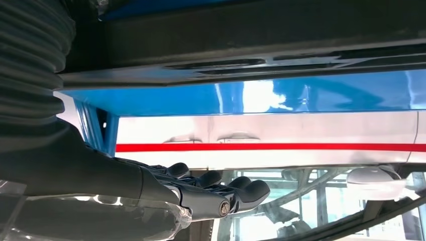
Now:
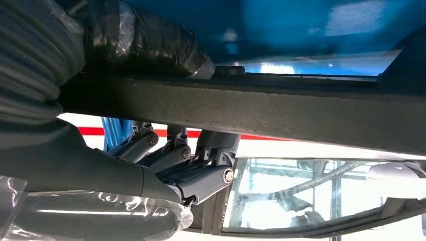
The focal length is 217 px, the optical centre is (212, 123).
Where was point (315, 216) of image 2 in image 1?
[302, 225]
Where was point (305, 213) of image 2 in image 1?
[292, 223]
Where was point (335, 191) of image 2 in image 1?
[319, 197]
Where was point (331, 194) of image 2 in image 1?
[316, 201]
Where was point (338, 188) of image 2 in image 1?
[321, 194]
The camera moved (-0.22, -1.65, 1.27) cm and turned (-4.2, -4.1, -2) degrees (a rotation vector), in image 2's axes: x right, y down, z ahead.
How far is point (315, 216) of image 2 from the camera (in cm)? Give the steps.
Match in image 1: (302, 225)
Lens distortion: small
Without the rotation = (302, 225) rotated by (4.2, 4.1, 2) degrees = (314, 212)
Disparity in y = 212 − 216 = -4 px, too small to triangulate
Depth by eye ≈ 128.1 cm
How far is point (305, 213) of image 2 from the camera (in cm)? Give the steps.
Match in image 1: (292, 223)
Lens distortion: small
Without the rotation = (292, 223) rotated by (4.2, 4.1, 2) degrees = (304, 210)
Disparity in y = 210 − 213 = -3 px, too small to triangulate
Depth by eye ≈ 129.2 cm
